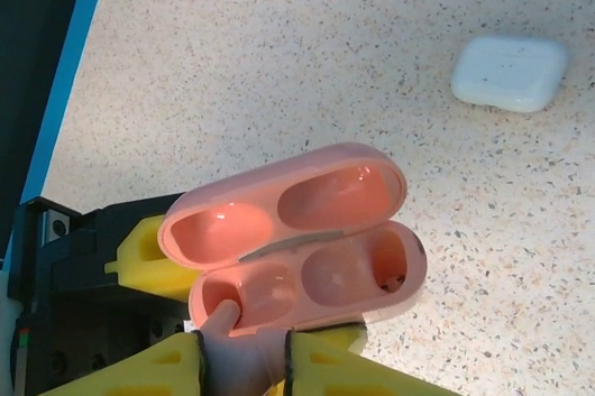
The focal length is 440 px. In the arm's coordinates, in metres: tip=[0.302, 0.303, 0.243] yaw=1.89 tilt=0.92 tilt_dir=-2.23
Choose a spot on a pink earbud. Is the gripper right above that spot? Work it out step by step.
Pink earbud: at (240, 366)
Spot straight below the gripper: (246, 358)
Gap right in the picture ~ 0.005 m
Gap up in the picture ~ -0.001 m
Picture right, in the arm's axes = (cos(yaw), sin(yaw)) = (cos(1.89), sin(1.89)) = (-0.314, 0.949)
Picture up, in the arm's axes = (-sin(yaw), cos(yaw)) = (-0.949, -0.314)
Move = gap right * picture right + gap up * picture up = 0.005 * (-0.314, 0.949) + (-0.001) * (-0.949, -0.314) = (-0.001, 0.005) m
Target = tip + move = (0.302, 0.303) + (-0.001, 0.005) = (0.301, 0.308) m
Length of the move = sqrt((-0.001)**2 + 0.005**2) = 0.005 m
Lined up (within 0.02 m)? 0.005 < 0.02, so yes
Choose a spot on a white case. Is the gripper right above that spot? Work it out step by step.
White case: at (510, 71)
Spot straight below the gripper: (246, 358)
Gap right in the picture ~ 0.049 m
Gap up in the picture ~ 0.148 m
Picture right, in the arm's axes = (cos(yaw), sin(yaw)) = (cos(1.89), sin(1.89)) = (-0.314, 0.949)
Picture up, in the arm's axes = (-sin(yaw), cos(yaw)) = (-0.949, -0.314)
Move = gap right * picture right + gap up * picture up = 0.049 * (-0.314, 0.949) + 0.148 * (-0.949, -0.314) = (-0.156, 0.000) m
Target = tip + move = (0.302, 0.303) + (-0.156, 0.000) = (0.146, 0.303) m
Length of the move = sqrt((-0.156)**2 + 0.000**2) = 0.156 m
Lined up (within 0.02 m)? 0.156 >= 0.02, so no
